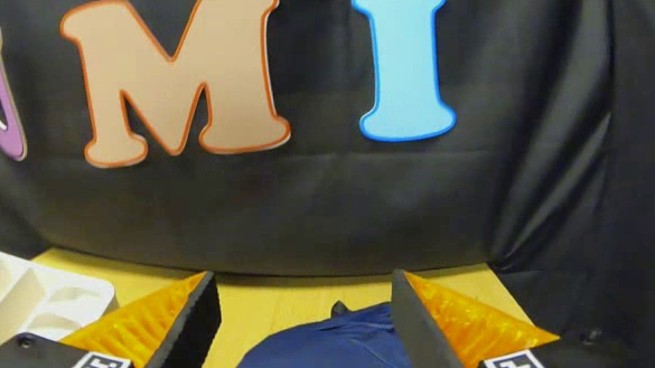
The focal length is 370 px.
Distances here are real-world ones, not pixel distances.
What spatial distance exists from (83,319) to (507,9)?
835mm

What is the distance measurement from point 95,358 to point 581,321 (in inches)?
39.04

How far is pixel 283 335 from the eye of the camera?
501 millimetres

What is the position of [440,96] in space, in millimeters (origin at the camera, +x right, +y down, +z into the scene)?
(192, -161, 565)

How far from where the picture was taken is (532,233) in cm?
65.9

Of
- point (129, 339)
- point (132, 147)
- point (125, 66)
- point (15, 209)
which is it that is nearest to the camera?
point (129, 339)

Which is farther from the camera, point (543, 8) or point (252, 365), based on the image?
point (543, 8)

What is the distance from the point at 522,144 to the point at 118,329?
67.3 cm

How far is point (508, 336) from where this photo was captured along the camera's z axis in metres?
0.089

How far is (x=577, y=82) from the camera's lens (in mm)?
538

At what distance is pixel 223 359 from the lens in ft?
1.601

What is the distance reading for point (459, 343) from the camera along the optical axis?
3.59 inches

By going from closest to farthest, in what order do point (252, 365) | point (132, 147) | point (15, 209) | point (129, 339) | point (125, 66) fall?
point (129, 339) → point (252, 365) → point (125, 66) → point (132, 147) → point (15, 209)

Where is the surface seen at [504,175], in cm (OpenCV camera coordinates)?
(33.0, -0.8, 61.7)

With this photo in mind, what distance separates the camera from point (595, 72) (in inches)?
20.54

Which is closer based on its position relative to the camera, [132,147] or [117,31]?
[117,31]

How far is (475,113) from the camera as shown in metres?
0.574

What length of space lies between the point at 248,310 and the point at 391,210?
0.334 meters

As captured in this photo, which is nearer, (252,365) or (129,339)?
(129,339)

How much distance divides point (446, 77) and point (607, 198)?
0.482 meters

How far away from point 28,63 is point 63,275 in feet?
1.464

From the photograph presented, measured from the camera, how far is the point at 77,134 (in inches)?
20.79

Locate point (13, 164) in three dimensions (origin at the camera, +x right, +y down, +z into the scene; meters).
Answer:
(-0.664, -0.009, 0.551)
